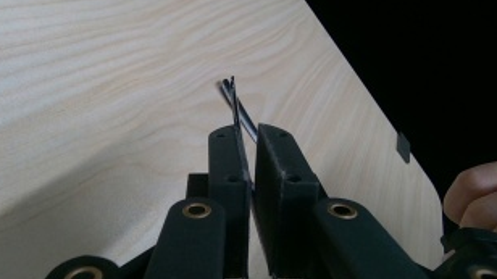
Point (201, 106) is 0 cm above the table.
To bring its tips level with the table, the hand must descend 5 cm.
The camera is 12 cm above the table.
